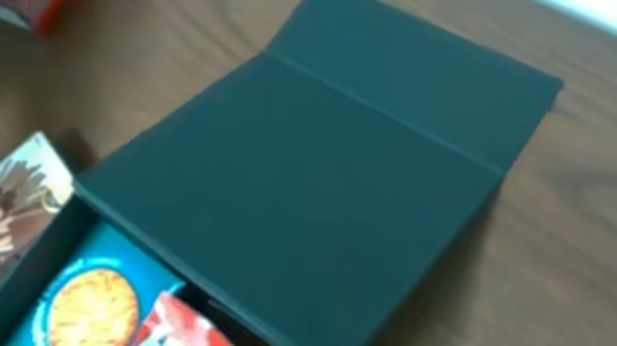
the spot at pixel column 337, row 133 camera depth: 44 cm
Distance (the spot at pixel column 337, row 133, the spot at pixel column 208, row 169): 9 cm
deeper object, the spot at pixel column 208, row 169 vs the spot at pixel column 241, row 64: the spot at pixel column 241, row 64
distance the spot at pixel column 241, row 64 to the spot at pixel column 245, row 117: 7 cm
